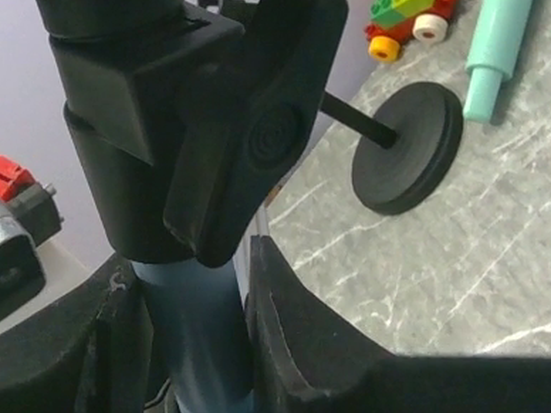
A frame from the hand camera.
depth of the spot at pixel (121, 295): 3.9 in
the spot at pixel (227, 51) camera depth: 3.6 in
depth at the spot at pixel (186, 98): 3.6 in
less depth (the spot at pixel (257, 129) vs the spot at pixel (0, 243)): The spot at pixel (257, 129)
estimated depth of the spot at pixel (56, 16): 3.6 in
